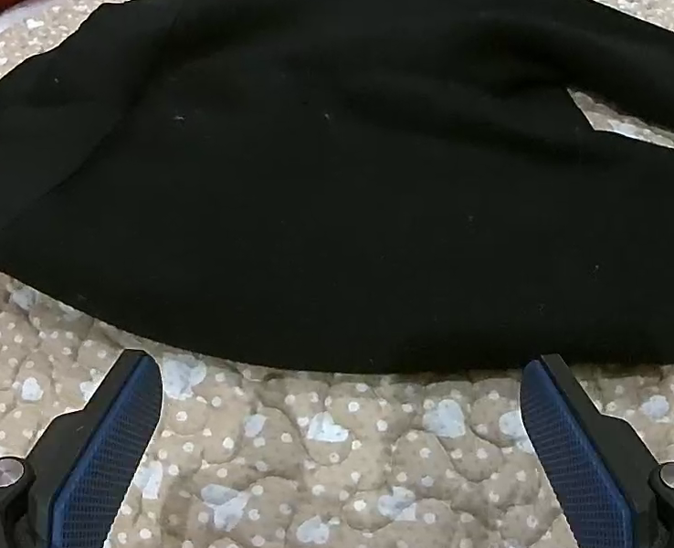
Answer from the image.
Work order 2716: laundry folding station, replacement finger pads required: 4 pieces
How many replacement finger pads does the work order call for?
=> 4 pieces
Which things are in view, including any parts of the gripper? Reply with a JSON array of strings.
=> ["black cloth or garment", "beige quilted cover with dots and hearts", "two gripper fingers with blue ridged pads"]
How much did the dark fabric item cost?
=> The photo can't show what it cost, so I can't tell.
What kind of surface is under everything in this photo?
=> It is a beige quilted fabric with white dots and pale hearts.
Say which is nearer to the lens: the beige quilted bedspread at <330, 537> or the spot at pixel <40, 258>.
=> beige quilted bedspread at <330, 537>
